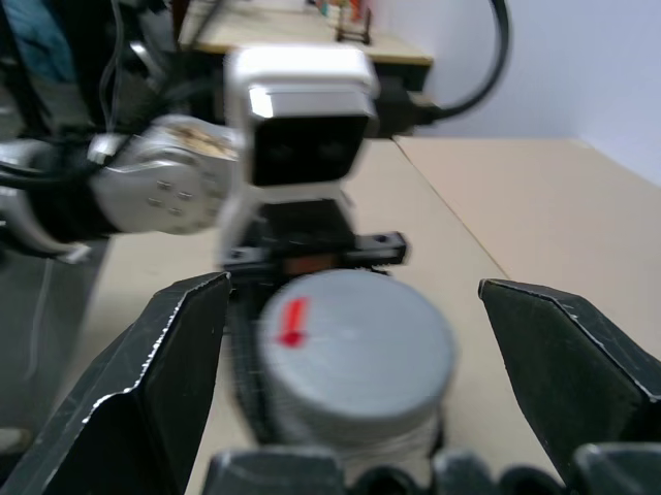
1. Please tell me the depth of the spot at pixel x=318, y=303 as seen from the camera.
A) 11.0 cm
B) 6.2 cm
A
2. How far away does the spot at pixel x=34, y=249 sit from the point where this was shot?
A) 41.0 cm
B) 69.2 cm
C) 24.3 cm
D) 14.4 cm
C
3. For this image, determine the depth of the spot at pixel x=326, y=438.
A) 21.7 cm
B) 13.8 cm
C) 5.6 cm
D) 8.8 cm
D
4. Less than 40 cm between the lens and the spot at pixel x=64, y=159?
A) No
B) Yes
B
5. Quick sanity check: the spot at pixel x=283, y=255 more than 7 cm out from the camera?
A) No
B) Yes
B
